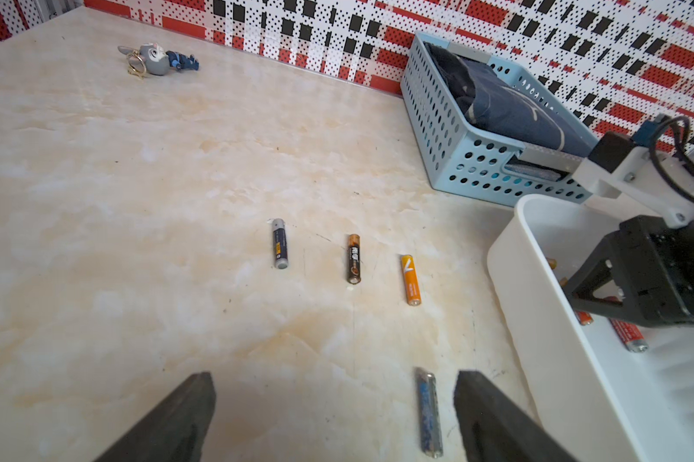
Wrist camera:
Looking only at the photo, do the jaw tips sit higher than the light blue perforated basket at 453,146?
No.
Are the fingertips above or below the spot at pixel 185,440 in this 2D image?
Above.
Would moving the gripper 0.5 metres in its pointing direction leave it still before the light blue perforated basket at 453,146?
No.
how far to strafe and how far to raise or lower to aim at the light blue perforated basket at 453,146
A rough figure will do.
Right 0.13 metres; up 0.02 metres.
